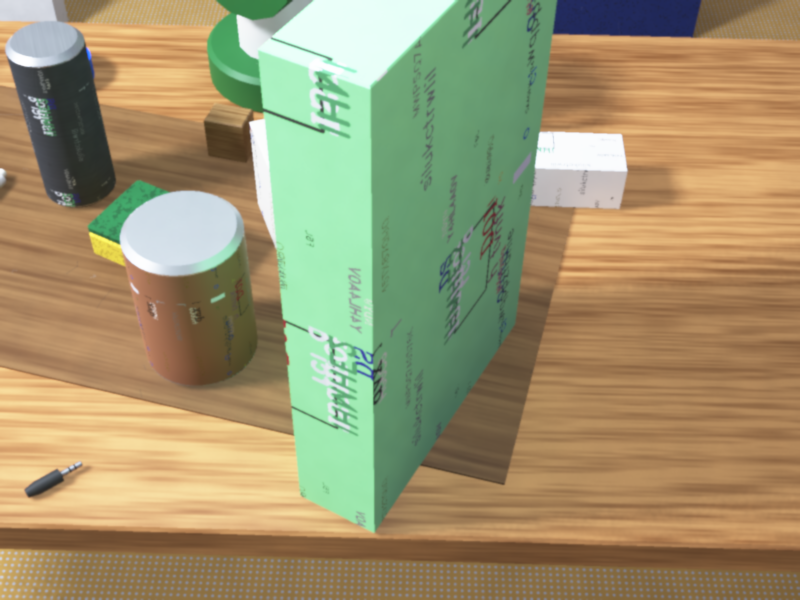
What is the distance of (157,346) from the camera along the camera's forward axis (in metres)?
0.701

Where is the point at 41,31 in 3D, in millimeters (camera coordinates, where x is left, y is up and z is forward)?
(247, 185, 768)

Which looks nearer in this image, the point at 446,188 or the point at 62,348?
the point at 446,188

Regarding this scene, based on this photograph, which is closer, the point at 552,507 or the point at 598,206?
the point at 552,507

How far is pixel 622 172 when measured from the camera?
2.698 ft

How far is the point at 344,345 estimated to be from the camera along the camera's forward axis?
54.2cm

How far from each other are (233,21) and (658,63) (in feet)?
1.228

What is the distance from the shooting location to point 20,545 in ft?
2.197

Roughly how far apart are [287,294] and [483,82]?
138mm

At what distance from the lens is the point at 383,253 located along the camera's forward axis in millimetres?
498

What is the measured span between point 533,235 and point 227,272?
26.2 cm

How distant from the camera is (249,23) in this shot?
0.901 metres

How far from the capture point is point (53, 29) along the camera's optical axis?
76.9 centimetres

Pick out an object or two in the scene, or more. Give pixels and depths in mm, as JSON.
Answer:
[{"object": "box", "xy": [397, 222], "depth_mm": 499}, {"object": "block", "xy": [229, 132], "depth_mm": 862}]

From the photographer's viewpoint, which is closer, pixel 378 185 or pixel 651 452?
pixel 378 185

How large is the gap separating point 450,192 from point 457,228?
0.114 ft

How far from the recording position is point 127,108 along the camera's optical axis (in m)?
0.931

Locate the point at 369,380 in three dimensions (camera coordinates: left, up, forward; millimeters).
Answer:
(15, -40, 550)
